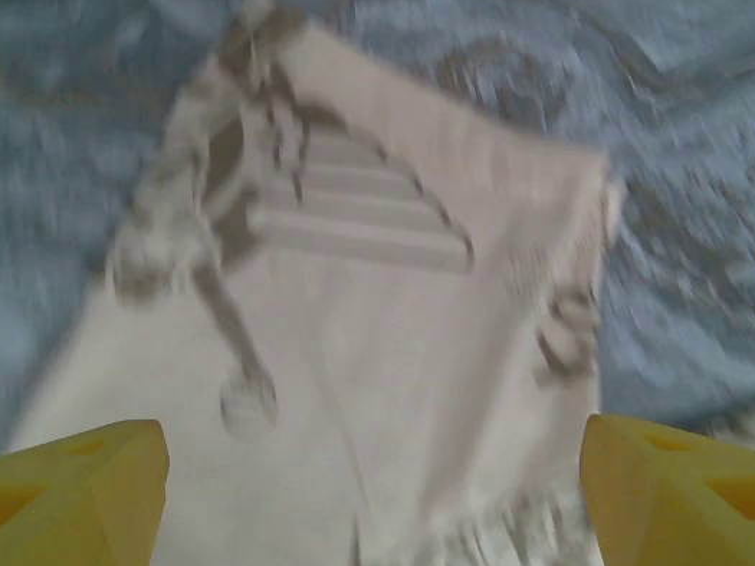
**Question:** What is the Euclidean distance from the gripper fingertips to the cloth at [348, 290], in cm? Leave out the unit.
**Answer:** 7.6

